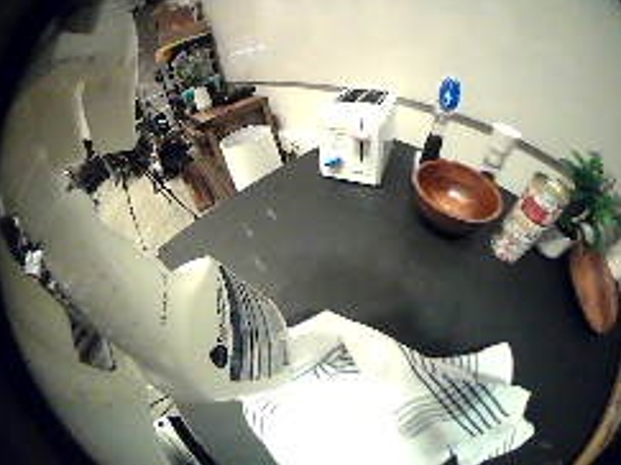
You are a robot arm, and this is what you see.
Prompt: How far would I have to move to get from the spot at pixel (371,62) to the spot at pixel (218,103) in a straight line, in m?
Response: ~1.007 meters

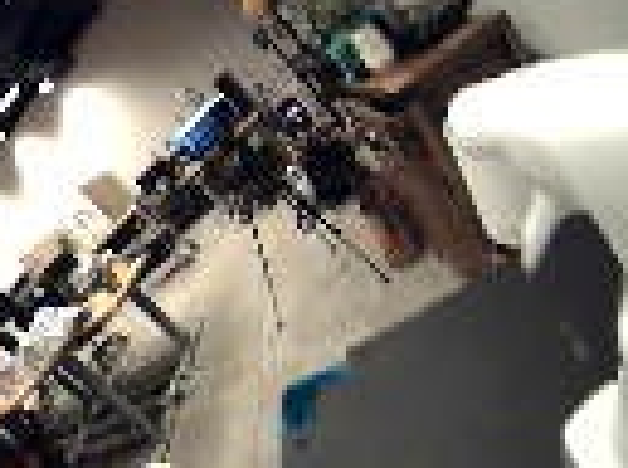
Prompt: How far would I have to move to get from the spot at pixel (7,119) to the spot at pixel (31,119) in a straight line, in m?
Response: ~0.433 meters

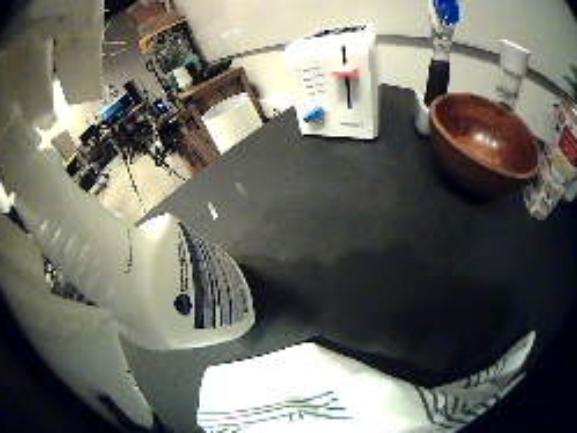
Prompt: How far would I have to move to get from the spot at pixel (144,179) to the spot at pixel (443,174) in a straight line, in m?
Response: ~2.929 meters

